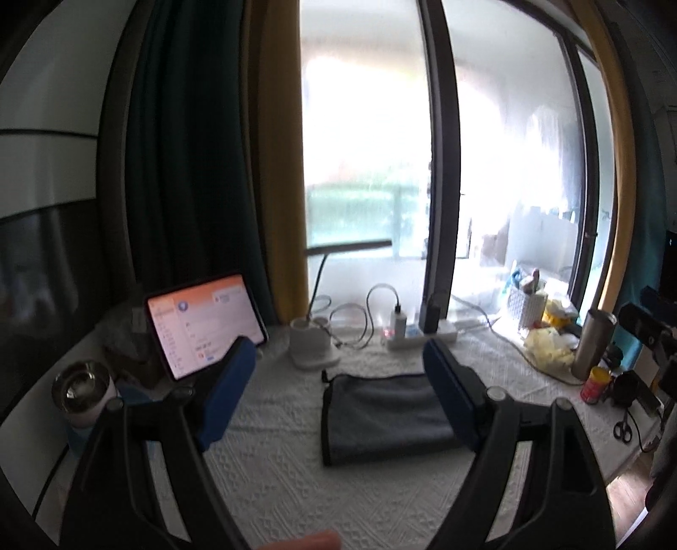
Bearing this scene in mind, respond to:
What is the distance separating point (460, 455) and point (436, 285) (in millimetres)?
534

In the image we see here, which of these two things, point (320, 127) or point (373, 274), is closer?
point (320, 127)

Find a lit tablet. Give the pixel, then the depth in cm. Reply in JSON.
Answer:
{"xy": [203, 321], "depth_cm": 47.2}

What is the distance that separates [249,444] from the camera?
0.31m

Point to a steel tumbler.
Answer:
(593, 345)

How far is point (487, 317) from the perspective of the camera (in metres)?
0.69

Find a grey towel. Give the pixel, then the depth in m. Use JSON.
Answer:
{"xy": [381, 416], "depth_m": 0.374}

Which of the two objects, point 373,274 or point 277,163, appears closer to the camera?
point 277,163

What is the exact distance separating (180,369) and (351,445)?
0.34 meters

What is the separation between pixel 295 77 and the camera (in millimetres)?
421

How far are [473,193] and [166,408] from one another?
0.84 metres

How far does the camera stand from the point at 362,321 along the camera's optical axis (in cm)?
75.0

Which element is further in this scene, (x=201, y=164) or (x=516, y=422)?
(x=201, y=164)

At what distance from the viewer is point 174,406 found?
0.06 metres

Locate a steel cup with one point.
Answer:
(83,398)

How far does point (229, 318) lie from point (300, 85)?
1.707 feet

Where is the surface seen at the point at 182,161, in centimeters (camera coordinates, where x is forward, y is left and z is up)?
(45.7, 33.8, 24.8)

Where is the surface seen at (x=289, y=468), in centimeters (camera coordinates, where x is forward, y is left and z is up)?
(28.1, 6.5, -26.8)

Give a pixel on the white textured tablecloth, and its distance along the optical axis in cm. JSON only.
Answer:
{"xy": [279, 478], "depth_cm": 26.3}

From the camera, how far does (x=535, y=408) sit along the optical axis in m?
0.06

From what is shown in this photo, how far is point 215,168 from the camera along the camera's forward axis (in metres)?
0.47

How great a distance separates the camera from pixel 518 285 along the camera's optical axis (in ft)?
1.93

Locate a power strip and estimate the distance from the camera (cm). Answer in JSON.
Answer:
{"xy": [418, 336], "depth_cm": 58.8}
